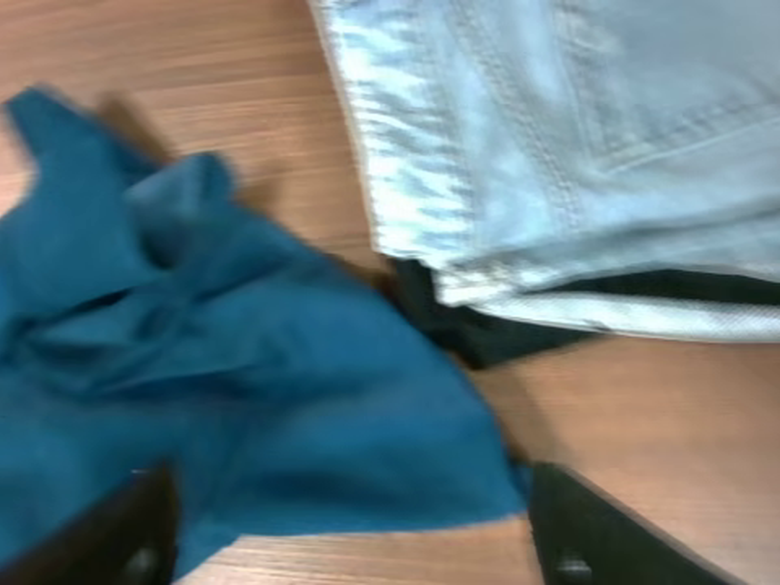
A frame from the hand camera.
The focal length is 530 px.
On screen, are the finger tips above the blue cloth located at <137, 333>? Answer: no
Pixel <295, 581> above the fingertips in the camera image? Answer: no
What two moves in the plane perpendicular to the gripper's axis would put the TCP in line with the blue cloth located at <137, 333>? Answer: 14.1 cm left / 8.6 cm down
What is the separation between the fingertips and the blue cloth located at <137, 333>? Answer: 26.6 cm
